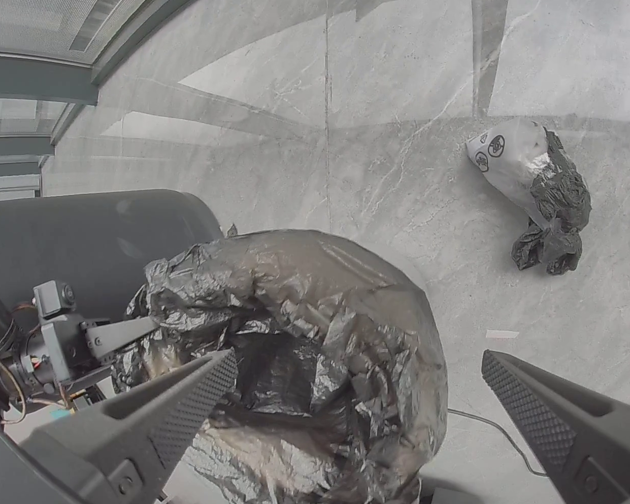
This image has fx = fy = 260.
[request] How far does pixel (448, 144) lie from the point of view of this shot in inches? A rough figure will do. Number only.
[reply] 12
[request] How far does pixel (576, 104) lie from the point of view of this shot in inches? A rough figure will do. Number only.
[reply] 8
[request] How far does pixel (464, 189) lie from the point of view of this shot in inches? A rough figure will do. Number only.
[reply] 12
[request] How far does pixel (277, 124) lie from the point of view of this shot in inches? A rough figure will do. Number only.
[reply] 16
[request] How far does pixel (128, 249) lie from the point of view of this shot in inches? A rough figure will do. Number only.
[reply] 14
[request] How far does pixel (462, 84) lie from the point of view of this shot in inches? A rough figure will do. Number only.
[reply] 10
